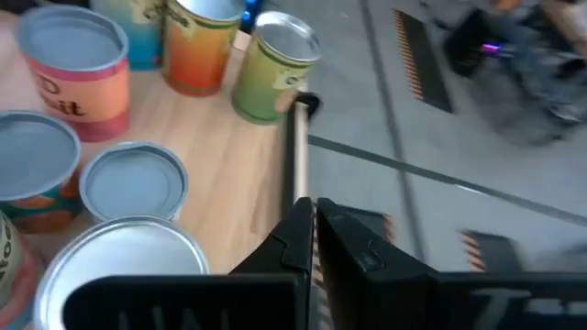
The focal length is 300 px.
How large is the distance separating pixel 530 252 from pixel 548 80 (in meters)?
1.452

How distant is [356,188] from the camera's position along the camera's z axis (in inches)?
66.36

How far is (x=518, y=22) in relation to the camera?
2.992 meters

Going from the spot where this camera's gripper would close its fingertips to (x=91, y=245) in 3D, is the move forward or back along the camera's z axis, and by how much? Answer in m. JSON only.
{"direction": "forward", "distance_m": 0.040}

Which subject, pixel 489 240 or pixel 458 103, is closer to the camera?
pixel 489 240

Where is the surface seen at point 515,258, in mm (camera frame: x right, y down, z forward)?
(1448, 599, 1914)

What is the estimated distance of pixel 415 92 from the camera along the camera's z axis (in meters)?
2.540

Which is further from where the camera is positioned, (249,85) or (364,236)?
(249,85)

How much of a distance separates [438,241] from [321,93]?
3.826 feet

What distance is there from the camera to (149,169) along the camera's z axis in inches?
8.36

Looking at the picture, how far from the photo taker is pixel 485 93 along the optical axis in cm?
306.5

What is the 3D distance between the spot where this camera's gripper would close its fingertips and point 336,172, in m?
1.593

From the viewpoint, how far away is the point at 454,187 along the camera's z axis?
6.761 feet

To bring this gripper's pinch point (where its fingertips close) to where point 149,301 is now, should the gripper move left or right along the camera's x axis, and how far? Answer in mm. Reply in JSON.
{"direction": "left", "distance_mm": 27}

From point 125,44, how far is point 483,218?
2.326 m

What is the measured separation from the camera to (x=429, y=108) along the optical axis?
97.81 inches

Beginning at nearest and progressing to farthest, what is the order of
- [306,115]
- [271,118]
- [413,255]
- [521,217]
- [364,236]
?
1. [364,236]
2. [271,118]
3. [306,115]
4. [413,255]
5. [521,217]

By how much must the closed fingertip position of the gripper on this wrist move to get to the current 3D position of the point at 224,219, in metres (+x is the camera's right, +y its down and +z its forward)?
(-0.071, 0.030, 0.161)

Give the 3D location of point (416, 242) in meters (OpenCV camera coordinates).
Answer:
(0.702, 0.430, 1.663)

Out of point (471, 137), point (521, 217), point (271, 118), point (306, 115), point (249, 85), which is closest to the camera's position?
point (249, 85)

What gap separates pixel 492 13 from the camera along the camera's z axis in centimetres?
301.3

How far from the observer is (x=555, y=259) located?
6.762ft

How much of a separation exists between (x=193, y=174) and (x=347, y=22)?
9.353ft

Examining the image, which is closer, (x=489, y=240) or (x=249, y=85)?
(x=249, y=85)

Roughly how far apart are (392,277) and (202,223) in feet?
0.743

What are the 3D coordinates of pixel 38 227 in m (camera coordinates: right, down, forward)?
(-0.172, 0.043, 0.202)

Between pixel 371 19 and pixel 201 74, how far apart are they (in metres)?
3.153
